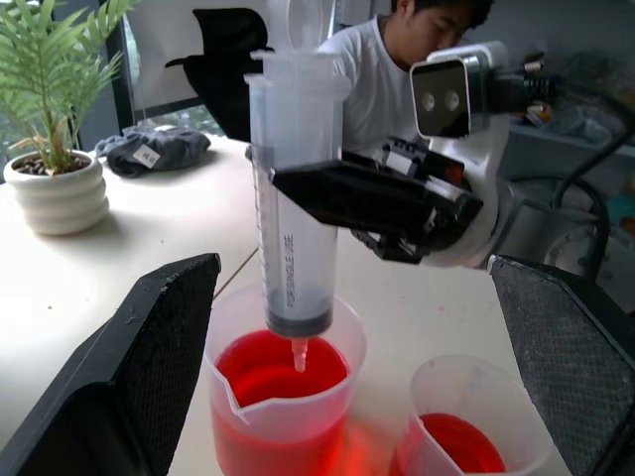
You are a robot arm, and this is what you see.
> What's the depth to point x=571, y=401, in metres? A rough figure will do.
0.07 m
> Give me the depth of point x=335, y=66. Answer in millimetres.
156 mm
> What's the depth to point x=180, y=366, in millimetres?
75 mm
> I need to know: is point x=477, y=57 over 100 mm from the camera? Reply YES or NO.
YES
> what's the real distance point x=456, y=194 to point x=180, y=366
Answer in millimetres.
137 mm
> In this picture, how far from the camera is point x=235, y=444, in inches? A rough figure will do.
8 in
